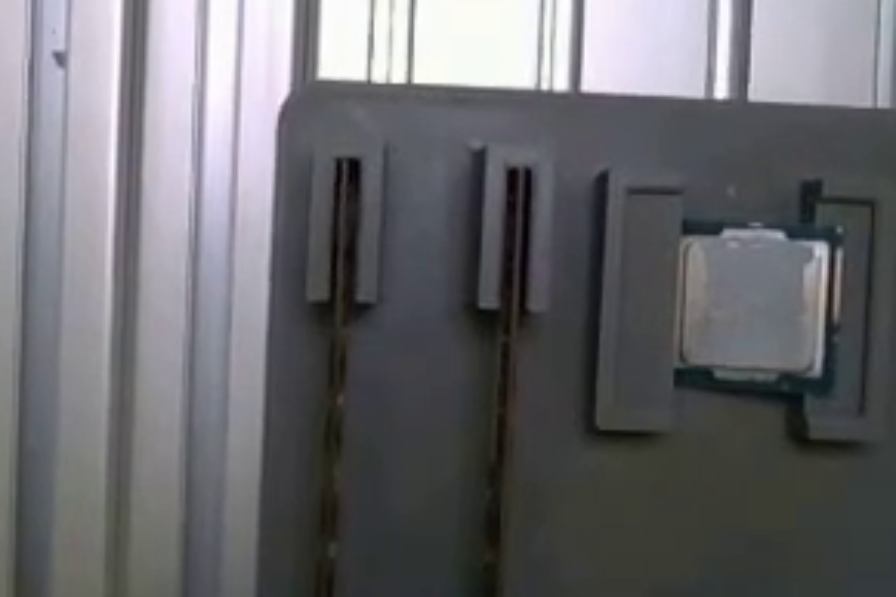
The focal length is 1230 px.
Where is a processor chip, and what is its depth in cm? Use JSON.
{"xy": [755, 298], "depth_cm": 26.7}
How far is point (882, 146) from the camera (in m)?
0.275
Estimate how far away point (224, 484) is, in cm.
28.3
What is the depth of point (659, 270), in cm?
26.8
